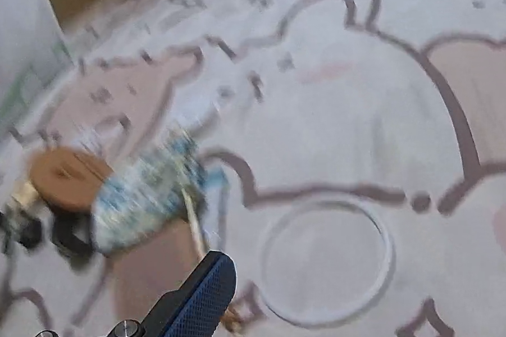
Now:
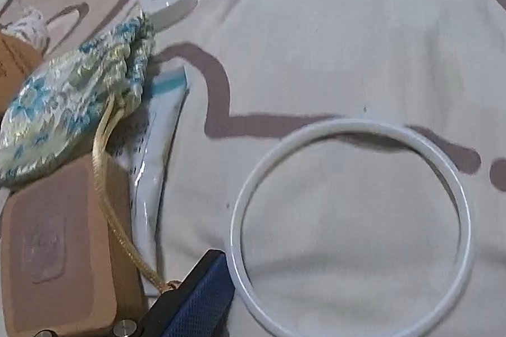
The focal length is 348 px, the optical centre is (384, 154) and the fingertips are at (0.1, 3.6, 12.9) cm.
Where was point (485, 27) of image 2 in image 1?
[417, 105]
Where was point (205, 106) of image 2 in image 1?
[240, 189]
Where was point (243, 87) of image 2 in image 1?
[262, 174]
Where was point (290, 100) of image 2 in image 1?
[291, 180]
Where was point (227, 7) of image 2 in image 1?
[240, 117]
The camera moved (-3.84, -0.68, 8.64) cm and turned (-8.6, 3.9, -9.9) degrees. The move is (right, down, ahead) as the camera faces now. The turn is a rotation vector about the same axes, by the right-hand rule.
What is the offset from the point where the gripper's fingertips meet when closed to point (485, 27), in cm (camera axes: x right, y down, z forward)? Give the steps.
Match in image 1: (417, 105)
Lens distortion: too large to triangulate
Estimated depth ~ 17.8 cm
Right of the camera ~ 5.6 cm
Down from the camera ~ -7.1 cm
From the fingertips = (right, down, depth) - fingertips = (5.6, -7.1, 17.8) - (0.1, 3.6, 12.9) = (5.5, -10.7, 4.9) cm
Between the fingers? no
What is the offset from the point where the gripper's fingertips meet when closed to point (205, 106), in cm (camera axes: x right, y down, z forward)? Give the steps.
Match in image 1: (240, 189)
Lens distortion: too large to triangulate
Estimated depth ~ 13.5 cm
Right of the camera ~ -7.8 cm
Down from the camera ~ -2.1 cm
From the fingertips = (right, down, depth) - fingertips = (-7.8, -2.1, 13.5) - (0.1, 3.6, 12.9) = (-7.9, -5.7, 0.6) cm
Between the fingers? no
